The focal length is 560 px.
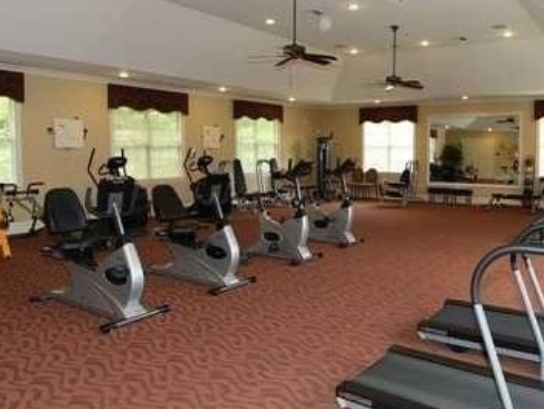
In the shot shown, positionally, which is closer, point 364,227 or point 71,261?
point 71,261

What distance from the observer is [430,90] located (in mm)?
12061

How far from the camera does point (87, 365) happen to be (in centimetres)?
387

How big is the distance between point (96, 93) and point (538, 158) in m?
9.46

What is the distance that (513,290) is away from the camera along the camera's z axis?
17.1ft

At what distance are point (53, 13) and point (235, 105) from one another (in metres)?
5.51

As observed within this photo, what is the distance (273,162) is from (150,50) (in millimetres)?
2570

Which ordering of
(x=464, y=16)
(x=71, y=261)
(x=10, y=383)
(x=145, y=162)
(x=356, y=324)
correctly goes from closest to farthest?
(x=10, y=383)
(x=356, y=324)
(x=71, y=261)
(x=464, y=16)
(x=145, y=162)

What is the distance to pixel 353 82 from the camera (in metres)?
12.8

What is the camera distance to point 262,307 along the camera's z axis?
16.3 ft

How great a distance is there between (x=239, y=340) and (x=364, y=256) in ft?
10.5

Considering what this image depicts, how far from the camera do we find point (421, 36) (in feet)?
31.8

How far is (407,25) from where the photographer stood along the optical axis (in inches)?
353

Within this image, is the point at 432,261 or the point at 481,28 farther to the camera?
the point at 481,28

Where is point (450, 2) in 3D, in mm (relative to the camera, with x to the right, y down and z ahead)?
(2484, -2810, 7593)

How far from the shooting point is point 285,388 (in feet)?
11.0

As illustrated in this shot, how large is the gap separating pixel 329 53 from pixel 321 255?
581 cm

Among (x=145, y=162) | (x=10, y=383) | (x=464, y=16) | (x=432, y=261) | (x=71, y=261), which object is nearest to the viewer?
(x=10, y=383)

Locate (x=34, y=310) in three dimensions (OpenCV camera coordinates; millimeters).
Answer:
(-1960, 897, 5111)

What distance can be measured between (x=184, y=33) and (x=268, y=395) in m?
7.09

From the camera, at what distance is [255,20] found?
9.28 m

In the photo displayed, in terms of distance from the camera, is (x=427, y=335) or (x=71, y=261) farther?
(x=71, y=261)

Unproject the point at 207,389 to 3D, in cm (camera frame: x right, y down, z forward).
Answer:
(-37, 109, 341)
